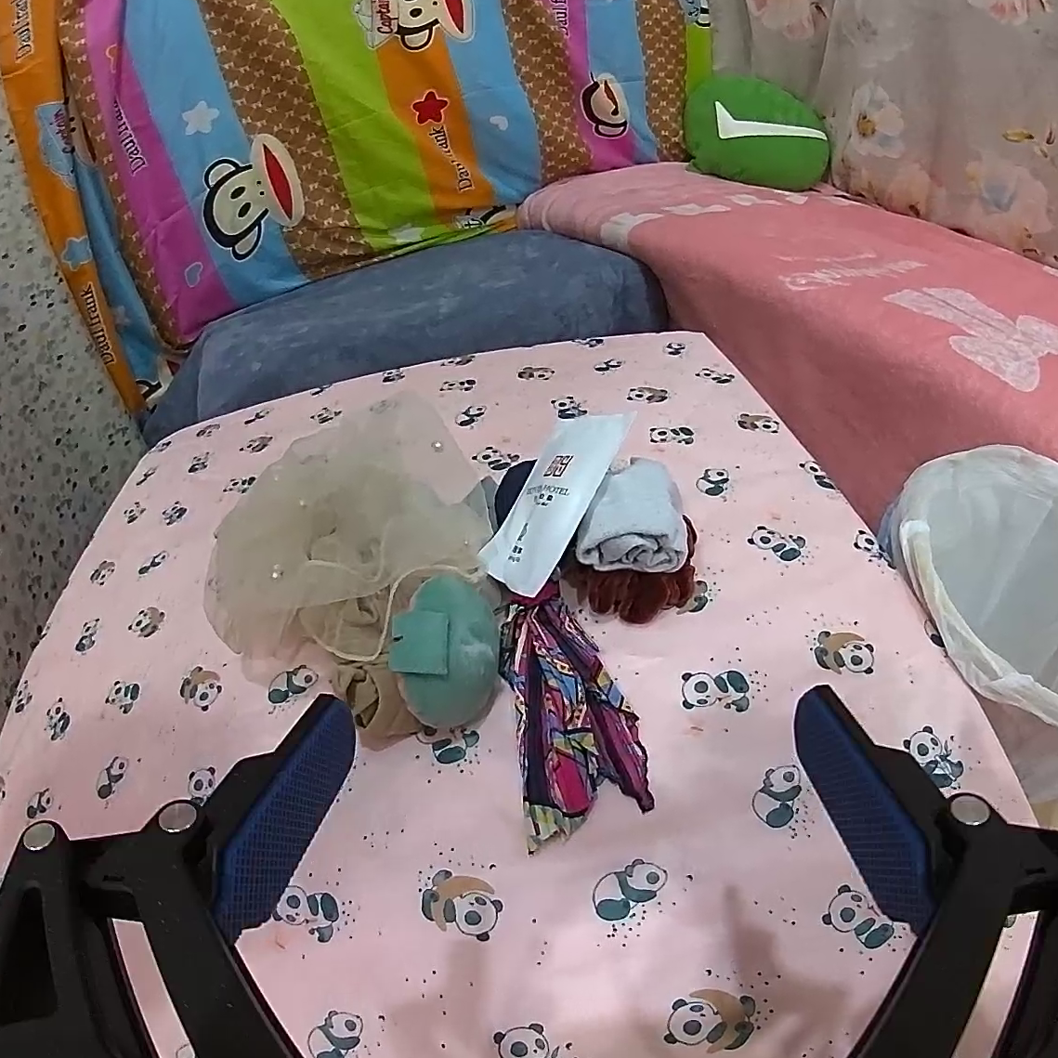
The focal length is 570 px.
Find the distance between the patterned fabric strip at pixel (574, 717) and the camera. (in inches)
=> 10.2
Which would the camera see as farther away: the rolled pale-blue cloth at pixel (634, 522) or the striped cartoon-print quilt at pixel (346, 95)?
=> striped cartoon-print quilt
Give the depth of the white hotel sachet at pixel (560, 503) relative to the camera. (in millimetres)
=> 295
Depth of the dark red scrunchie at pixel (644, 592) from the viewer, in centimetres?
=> 30.6
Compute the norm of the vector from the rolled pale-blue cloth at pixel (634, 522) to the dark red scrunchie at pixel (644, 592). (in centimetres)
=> 4.5
